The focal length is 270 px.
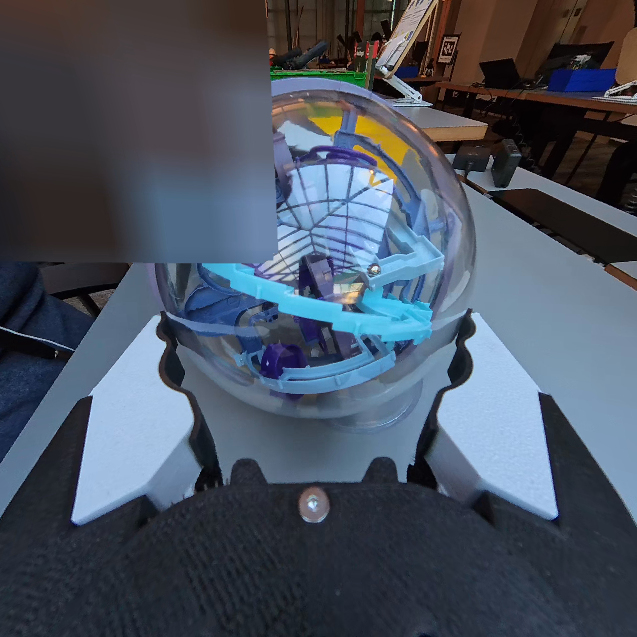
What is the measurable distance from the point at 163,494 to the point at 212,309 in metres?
0.067

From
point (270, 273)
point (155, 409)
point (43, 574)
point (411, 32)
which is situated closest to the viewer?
point (43, 574)

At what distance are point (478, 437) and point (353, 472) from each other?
0.417ft

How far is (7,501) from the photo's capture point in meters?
0.162

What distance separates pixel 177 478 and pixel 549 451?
0.088 meters

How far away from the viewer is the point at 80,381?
0.732 ft

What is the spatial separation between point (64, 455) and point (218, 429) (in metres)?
0.140

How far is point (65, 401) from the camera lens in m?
0.210

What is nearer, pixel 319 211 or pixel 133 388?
pixel 133 388

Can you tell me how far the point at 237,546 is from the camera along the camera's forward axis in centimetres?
4.5

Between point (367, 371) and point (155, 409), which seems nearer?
point (155, 409)

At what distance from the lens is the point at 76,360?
240 mm

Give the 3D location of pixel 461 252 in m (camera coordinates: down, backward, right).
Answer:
(-0.027, -0.111, 0.059)

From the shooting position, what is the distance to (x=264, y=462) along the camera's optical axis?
0.177 meters

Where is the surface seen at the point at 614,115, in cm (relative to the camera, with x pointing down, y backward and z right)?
(-114.6, -150.8, 166.8)

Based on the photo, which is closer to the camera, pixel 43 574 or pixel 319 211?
pixel 43 574

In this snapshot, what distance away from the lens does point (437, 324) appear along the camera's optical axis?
0.357 ft

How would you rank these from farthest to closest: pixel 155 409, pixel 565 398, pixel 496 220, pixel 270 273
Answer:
pixel 496 220, pixel 565 398, pixel 270 273, pixel 155 409

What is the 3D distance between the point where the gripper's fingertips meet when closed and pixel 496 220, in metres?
0.420

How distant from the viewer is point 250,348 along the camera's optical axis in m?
0.106

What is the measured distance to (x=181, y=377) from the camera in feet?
0.344

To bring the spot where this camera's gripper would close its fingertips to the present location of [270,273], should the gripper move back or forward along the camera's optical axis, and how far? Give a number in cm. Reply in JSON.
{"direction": "back", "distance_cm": 5.2}

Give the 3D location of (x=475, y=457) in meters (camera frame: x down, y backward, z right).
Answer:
(0.032, -0.062, 0.036)

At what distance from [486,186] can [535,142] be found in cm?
210.1

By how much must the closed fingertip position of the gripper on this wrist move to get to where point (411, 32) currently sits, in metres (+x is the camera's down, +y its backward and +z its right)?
(-0.886, -0.688, 0.294)

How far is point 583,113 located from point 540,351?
7.168ft

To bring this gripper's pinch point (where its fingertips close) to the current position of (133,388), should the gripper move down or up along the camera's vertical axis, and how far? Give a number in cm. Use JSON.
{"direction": "down", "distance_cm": 3.4}
